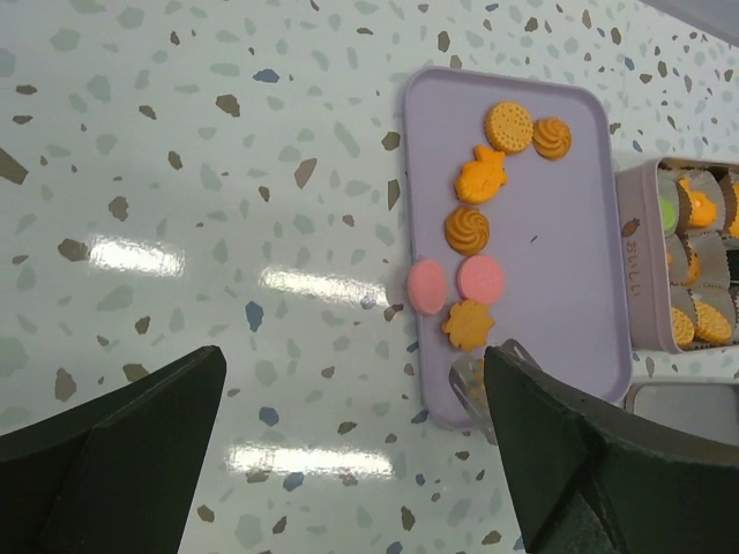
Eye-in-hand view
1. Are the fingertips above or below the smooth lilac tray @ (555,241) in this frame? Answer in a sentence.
The fingertips appear below the smooth lilac tray @ (555,241) in the frame.
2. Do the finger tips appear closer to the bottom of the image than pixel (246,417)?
No.
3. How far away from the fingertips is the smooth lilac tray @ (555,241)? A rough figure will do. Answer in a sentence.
The gap between the jaw tips and the smooth lilac tray is about 13 inches.
